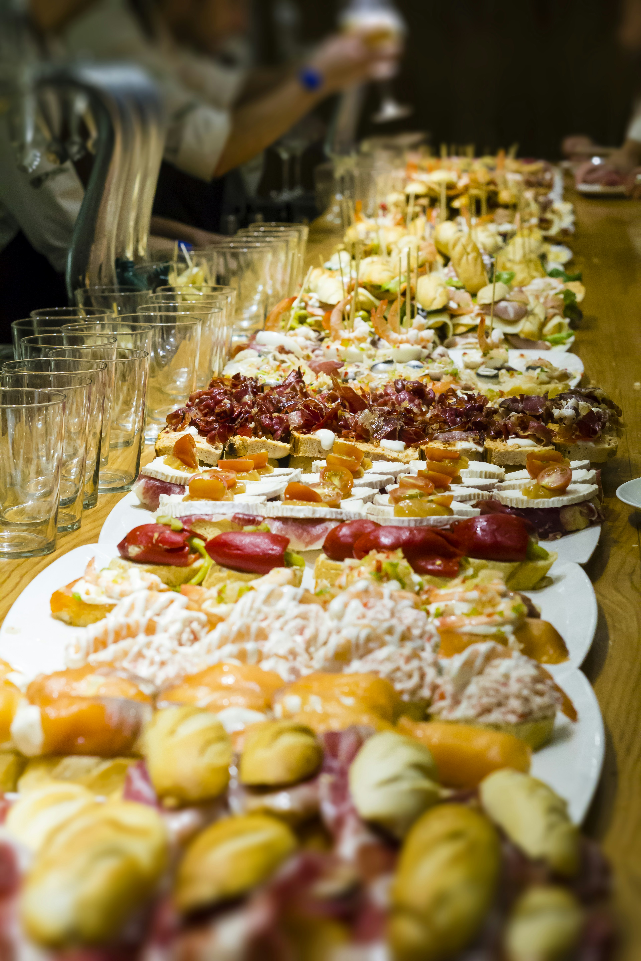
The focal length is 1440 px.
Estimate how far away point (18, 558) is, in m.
0.792
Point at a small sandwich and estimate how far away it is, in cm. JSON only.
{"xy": [204, 554], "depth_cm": 78.1}
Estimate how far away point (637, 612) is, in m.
0.768
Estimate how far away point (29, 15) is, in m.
0.542
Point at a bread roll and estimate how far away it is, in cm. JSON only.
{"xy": [94, 873], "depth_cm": 50.2}
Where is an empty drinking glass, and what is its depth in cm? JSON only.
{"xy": [127, 420], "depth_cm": 91.3}
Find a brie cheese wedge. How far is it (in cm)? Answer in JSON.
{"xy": [550, 502], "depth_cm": 84.4}
